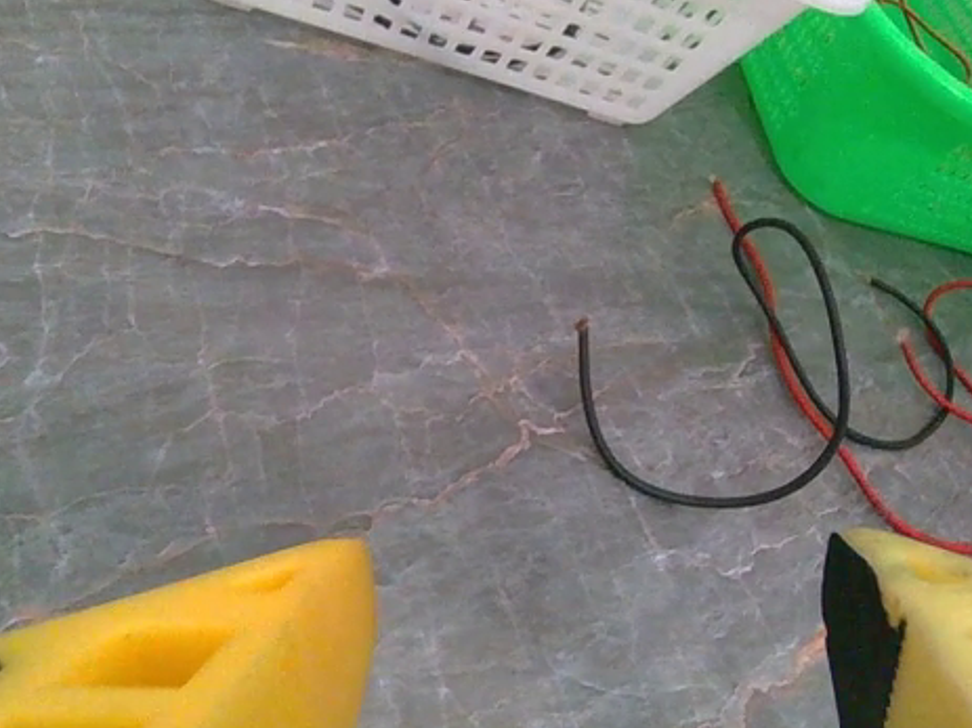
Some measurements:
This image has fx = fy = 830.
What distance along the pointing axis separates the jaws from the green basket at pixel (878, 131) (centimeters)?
Approximately 26.1 centimeters

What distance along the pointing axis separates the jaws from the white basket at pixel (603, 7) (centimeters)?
Approximately 22.5 centimeters

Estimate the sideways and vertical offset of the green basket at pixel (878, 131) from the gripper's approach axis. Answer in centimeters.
Right 11.4 centimeters, then down 2.3 centimeters

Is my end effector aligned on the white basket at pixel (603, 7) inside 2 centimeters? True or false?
False

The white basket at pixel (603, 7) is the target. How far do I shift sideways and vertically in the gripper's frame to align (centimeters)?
Right 0.1 centimeters, then up 3.0 centimeters

